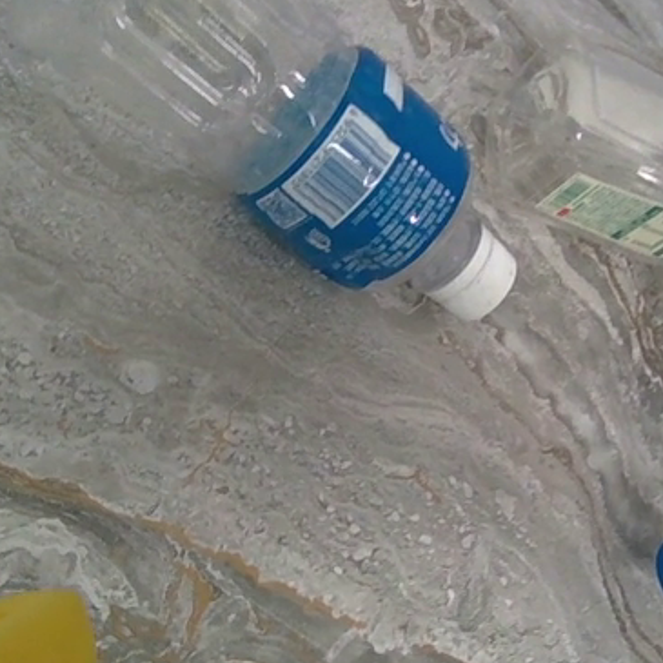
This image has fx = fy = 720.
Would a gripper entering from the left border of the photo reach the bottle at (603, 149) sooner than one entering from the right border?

no

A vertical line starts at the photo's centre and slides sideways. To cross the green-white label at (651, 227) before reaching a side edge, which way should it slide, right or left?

right

